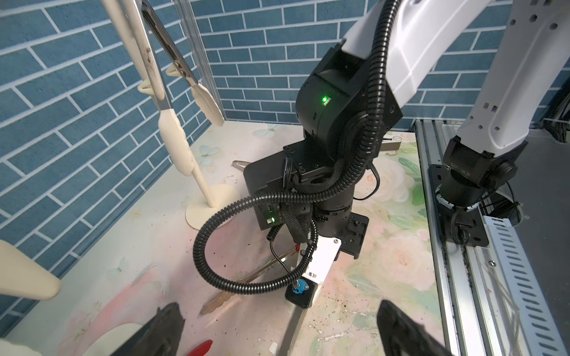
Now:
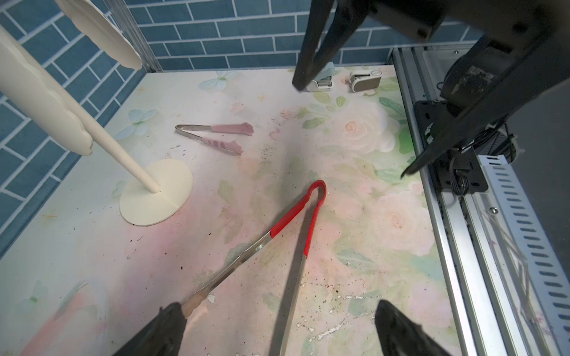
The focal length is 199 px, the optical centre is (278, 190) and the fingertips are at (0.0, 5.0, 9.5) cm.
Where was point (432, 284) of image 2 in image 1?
[429, 315]
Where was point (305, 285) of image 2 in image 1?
[319, 296]
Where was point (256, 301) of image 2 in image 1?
[278, 301]
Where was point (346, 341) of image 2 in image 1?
[347, 347]
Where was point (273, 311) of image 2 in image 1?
[290, 311]
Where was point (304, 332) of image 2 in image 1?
[314, 332]
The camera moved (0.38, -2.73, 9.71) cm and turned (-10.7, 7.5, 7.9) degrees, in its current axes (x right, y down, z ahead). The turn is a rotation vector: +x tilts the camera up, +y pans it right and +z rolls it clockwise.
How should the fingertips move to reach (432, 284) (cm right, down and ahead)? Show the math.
Same point in image 1: (429, 315)
Lens distortion: small
With the camera's turn undone = (429, 315) rotated by (10.7, -7.5, -7.9) degrees = (392, 244)
Parallax in x = 392 - 432 = -40 px
Pixels from centre = 392 - 278 = 114 px
Depth = (focal length * move right - pixels from centre * move ahead) / parallax = (199 * 0.38 - 114 * 9.71) / (-40) = (75.62 - 1106.94) / (-40) = -1031.32 / (-40) = 25.8 cm
Right of the camera ~ 20.1 cm
Down from the camera ~ 11.3 cm
From the fingertips = (right, down, depth) - fingertips = (20.1, 11.3, 25.8) - (0.0, 5.0, 9.5) = (20.1, 6.3, 16.3) cm
Would closing now pinch that exact spot? no
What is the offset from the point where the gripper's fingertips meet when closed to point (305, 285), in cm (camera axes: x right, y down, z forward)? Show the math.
Same point in image 1: (319, 296)
Lens distortion: small
With the camera's turn undone = (319, 296) rotated by (10.7, -7.5, -7.9) degrees = (301, 246)
Parallax in y = 246 - 285 = -39 px
Pixels from centre = 246 - 190 = 56 px
Depth = (focal length * move down - pixels from centre * move ahead) / parallax = (199 * (-2.73) - 56 * 9.71) / (-39) = (-543.27 - 543.76) / (-39) = -1087.03 / (-39) = 27.9 cm
Right of the camera ~ 3.8 cm
Down from the camera ~ 12.5 cm
From the fingertips = (right, down, depth) - fingertips = (3.8, 12.5, 27.9) - (0.0, 5.0, 9.5) = (3.8, 7.5, 18.4) cm
Would closing now pinch that exact spot? no
